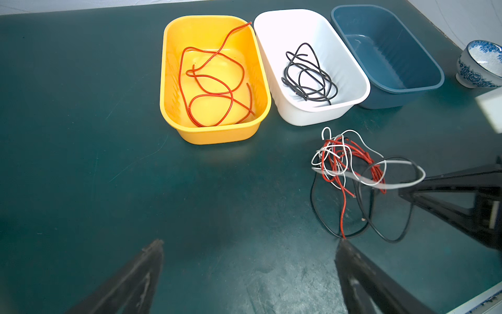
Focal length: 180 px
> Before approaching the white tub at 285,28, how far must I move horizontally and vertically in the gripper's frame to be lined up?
right: 9.1 centimeters, up: 14.1 centimeters
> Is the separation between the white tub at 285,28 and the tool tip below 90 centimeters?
yes
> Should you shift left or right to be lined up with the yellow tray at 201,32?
left
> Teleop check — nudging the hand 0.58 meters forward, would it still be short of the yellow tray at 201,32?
no
